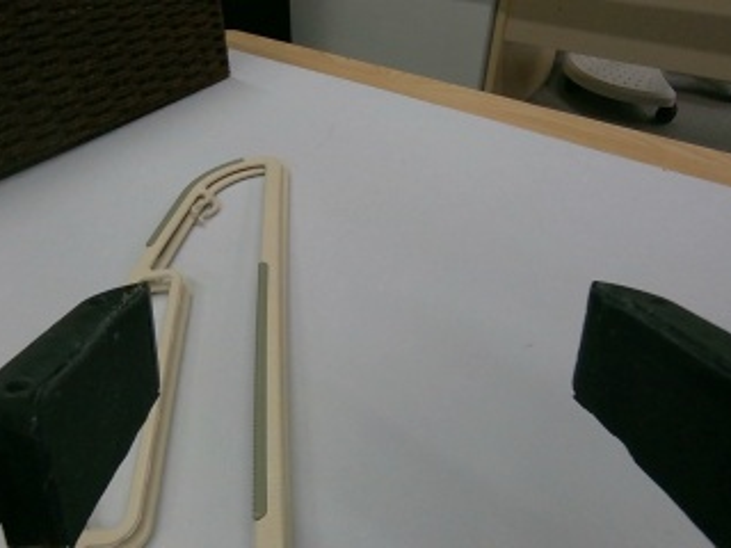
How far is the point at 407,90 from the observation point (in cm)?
53.9

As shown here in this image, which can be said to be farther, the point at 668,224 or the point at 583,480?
the point at 668,224

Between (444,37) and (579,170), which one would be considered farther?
(444,37)

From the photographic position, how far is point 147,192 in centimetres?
36.7

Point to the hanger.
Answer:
(266, 343)

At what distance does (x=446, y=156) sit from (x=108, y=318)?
360mm

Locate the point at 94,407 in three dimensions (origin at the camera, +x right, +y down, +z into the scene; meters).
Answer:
(-0.041, 0.020, 0.071)

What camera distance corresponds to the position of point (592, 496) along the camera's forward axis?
0.691ft

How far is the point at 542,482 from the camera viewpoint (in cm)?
21.4

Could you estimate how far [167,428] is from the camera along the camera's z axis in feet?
0.740

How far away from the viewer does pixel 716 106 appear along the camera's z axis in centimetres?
179.0

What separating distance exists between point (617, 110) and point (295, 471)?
188.7 centimetres

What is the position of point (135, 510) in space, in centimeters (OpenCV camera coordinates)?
(-9.4, 9.7, 19.6)

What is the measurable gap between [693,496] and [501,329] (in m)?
0.197

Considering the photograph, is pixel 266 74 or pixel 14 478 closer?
pixel 14 478

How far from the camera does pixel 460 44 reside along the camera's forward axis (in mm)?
1471

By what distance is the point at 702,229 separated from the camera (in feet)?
1.109

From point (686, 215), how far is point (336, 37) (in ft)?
5.001
